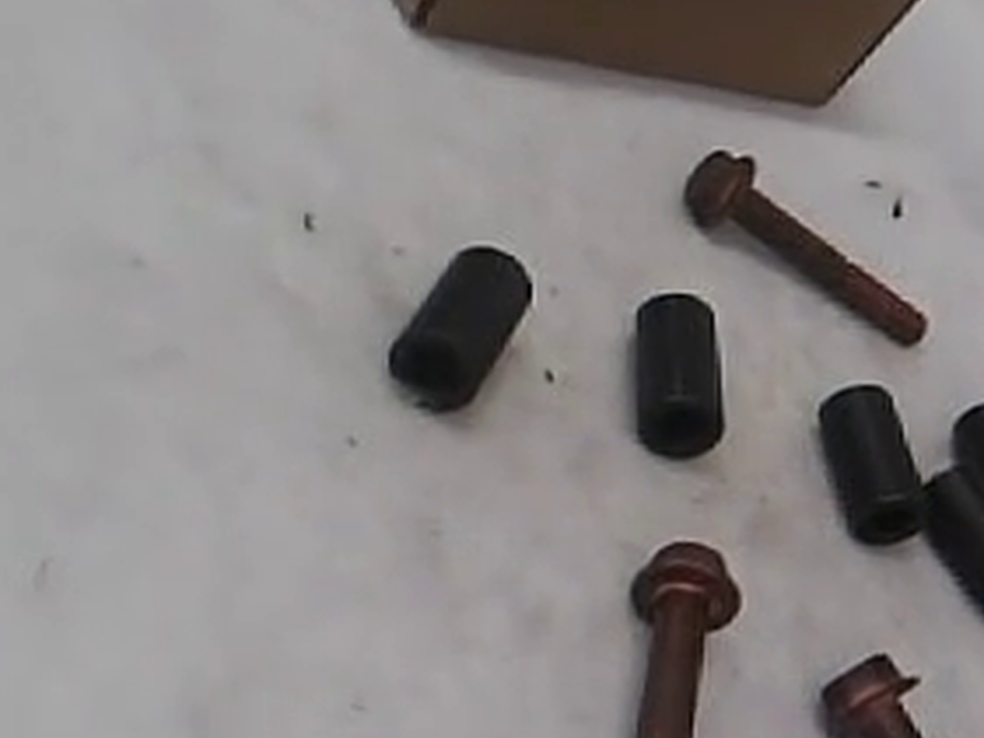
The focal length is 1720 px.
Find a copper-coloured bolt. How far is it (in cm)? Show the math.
Pixel: (719, 194)
Opposite edges: (695, 175), (910, 301)
Apparent span = √((910 − 695)² + (301 − 175)²) = 249 px
Real span ≈ 6.5 cm
Depth = focal length × real span / apparent span = 1720 × 6.5 / 249 = 44.9 cm
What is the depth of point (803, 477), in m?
0.376
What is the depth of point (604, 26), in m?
0.415
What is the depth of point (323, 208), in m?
0.335
